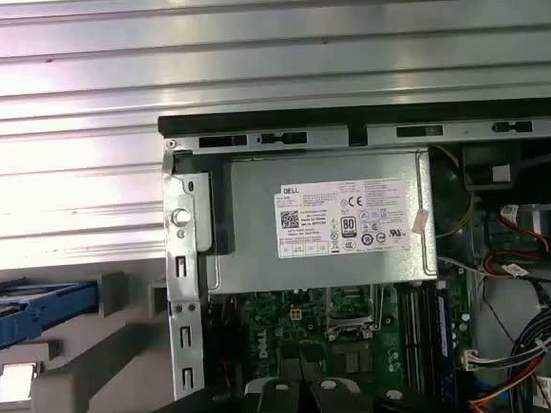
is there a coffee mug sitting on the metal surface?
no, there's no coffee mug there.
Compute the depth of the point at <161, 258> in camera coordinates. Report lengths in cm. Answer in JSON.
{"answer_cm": 37.0}
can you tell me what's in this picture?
it's a top-down view of an opened dell computer with its metal power supply, green circuit board and wiring showing, next to a ridged metal surface and a blue plastic part.
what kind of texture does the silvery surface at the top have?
it has long, straight ridges or grooves running across it.
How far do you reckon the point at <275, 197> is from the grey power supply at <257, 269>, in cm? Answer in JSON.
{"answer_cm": 4.3}
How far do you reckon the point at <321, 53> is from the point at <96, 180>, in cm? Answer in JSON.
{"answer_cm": 26.5}
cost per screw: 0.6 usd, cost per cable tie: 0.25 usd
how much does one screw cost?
0.6 usd
